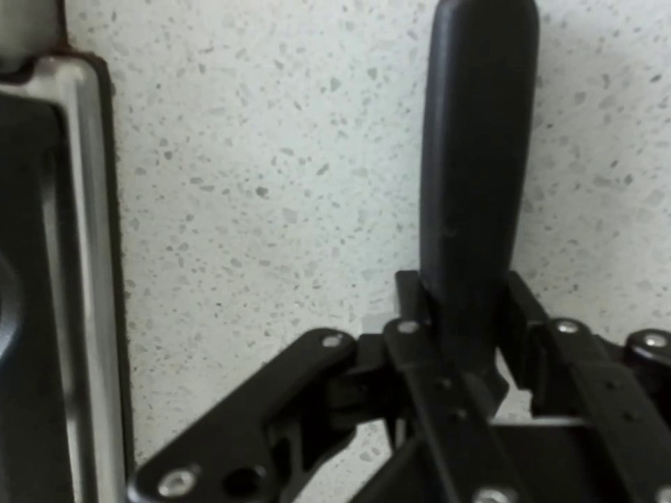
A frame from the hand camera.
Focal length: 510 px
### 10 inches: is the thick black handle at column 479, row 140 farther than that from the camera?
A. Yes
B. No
B.

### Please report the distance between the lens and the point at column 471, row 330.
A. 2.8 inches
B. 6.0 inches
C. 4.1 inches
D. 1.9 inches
B.

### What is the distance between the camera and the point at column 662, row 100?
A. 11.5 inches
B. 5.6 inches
B.

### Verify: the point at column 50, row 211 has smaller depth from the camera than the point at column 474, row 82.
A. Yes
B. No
B.

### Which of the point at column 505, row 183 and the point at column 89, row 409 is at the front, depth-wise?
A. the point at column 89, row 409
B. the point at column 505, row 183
B.

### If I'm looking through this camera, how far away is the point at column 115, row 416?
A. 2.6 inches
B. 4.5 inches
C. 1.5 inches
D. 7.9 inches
D.

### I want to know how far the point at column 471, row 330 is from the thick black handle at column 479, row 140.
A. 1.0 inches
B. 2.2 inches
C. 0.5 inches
B.

